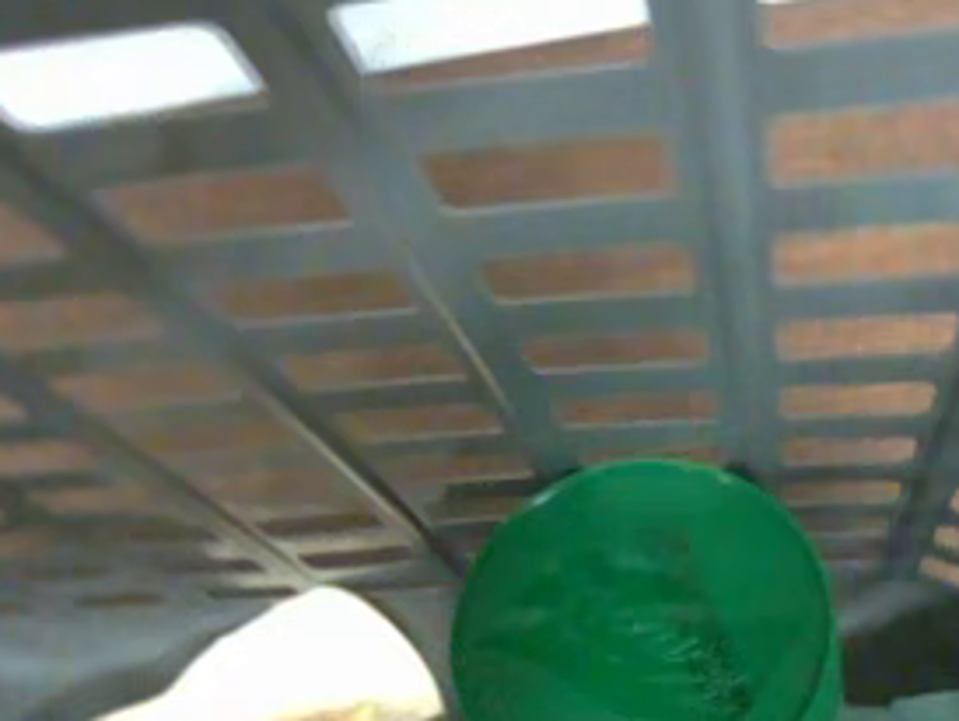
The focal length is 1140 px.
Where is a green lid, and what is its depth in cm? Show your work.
Position in the image: (645, 617)
Endpoints: (465, 599), (832, 616)
Apparent span = √((832 - 465)² + (616 - 599)²) = 367 px
Physical span ≈ 6.3 cm
Distance = focal length · physical span / apparent span = 1140 · 6.3 / 367 = 19.6 cm
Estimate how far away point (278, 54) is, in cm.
10.2
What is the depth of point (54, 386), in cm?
16.9
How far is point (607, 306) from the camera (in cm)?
15.0
